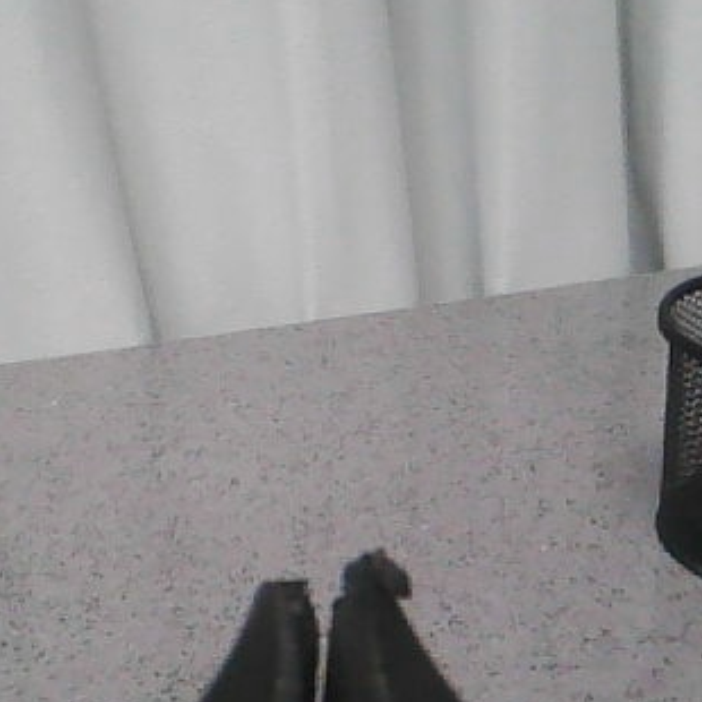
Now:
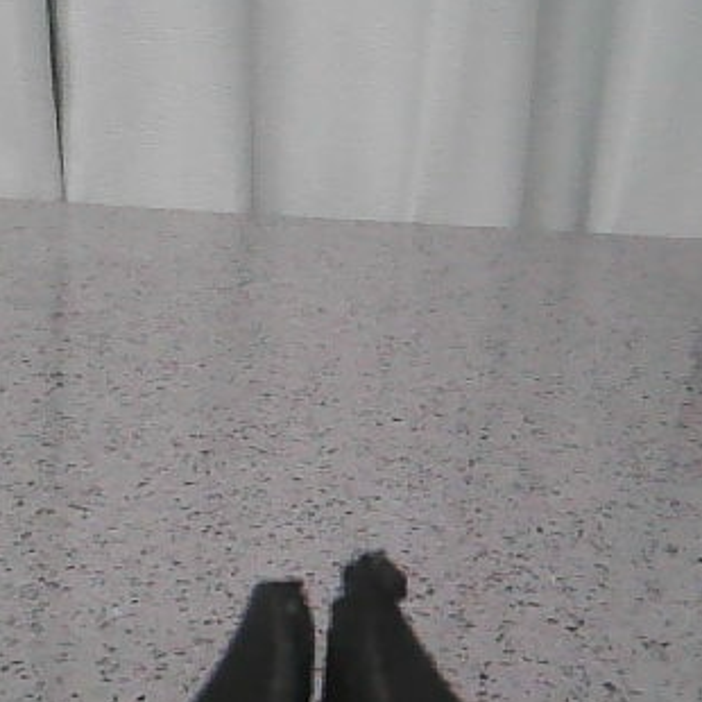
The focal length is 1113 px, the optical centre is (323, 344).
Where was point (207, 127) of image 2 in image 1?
[92, 268]
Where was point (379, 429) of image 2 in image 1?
hidden
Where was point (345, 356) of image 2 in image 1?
[261, 544]
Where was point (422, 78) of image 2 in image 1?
[297, 184]
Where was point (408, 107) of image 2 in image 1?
[289, 212]
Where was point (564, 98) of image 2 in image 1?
[442, 171]
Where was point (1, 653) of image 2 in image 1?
out of view
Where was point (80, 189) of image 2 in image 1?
out of view
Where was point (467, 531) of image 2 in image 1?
out of view
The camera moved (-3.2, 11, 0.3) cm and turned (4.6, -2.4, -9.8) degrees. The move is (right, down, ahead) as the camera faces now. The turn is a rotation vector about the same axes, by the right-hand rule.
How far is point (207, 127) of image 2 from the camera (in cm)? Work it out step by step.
In image 1: (92, 268)
Lens distortion: small
Without the rotation = (92, 268) rotated by (-4.6, 2.4, 9.8) degrees = (149, 323)
Shift in y = 323 - 127 = 196 px
Pixels from centre = 323 - 344 = -21 px
Depth = (focal length * move down - pixels from centre * move ahead) / shift = (1113 * 11 - (-21) * 0.3) / 196 = (12243 - (-6.3)) / 196 = 12249.3 / 196 = 62.5 cm
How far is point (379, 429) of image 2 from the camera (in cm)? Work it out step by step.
In image 1: hidden, so can't triangulate
Depth by eye: about 38.7 cm
